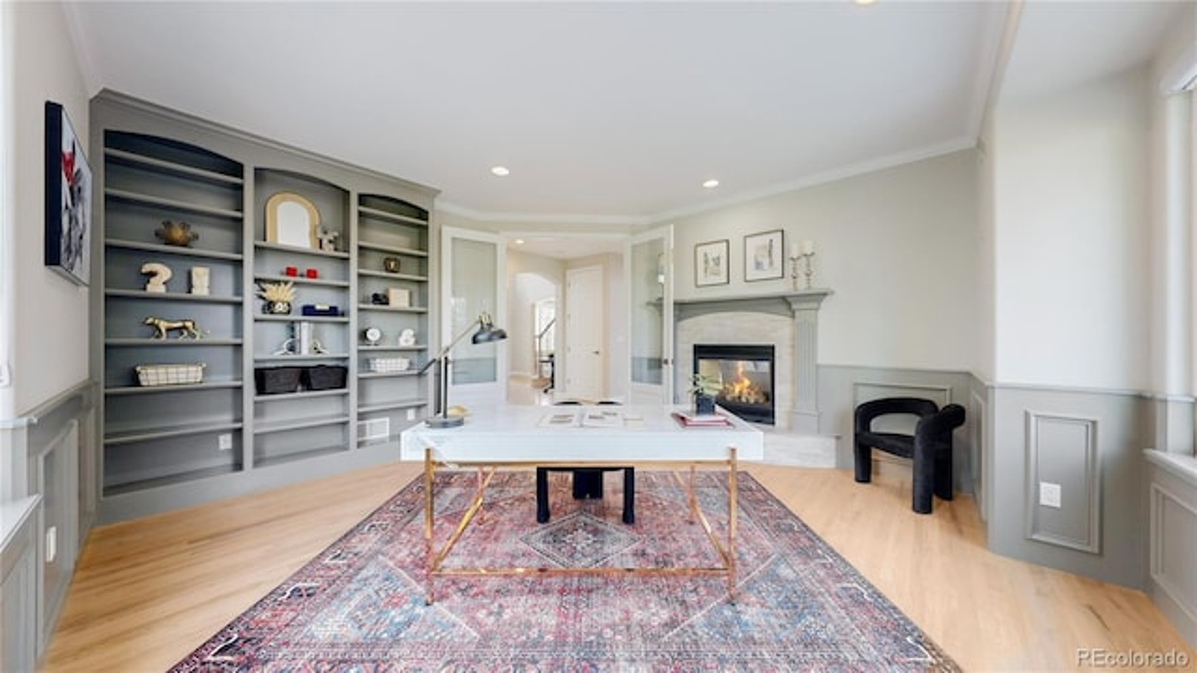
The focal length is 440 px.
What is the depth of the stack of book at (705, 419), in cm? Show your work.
Opposite edges: (675, 419), (730, 421)
Actual size ≈ 25.6 cm
Size in pixels = √((730 - 675)² + (421 - 419)²) = 55 px
Depth = focal length × actual size / size in pixels = 440 × 25.6 / 55 = 204.8 cm
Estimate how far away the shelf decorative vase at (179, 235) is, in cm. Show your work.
Opposite edges: (154, 229), (199, 236)
Actual size ≈ 30.1 cm
Size in pixels = √((199 - 154)² + (236 - 229)²) = 46 px
Depth = focal length × actual size / size in pixels = 440 × 30.1 / 46 = 287.9 cm
